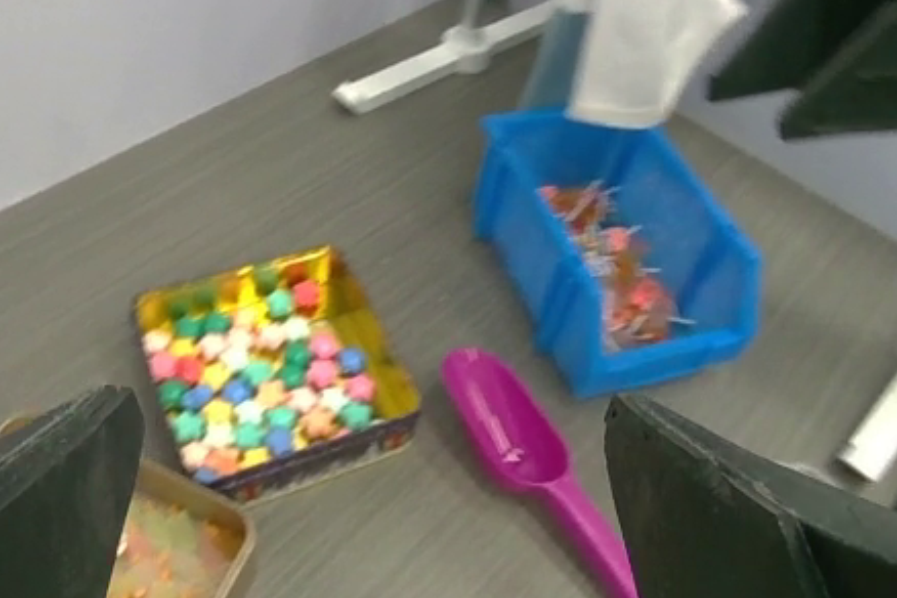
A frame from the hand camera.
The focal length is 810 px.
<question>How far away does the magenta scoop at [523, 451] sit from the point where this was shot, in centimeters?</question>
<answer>58.5 centimeters</answer>
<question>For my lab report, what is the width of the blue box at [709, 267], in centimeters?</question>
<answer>17.1 centimeters</answer>
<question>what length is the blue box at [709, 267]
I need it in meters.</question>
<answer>0.255 meters</answer>
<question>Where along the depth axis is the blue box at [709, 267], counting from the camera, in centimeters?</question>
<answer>65.7 centimeters</answer>
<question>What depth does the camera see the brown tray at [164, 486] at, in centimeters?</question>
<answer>52.5 centimeters</answer>
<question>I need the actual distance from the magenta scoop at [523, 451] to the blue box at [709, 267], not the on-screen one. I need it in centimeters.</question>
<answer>22.7 centimeters</answer>
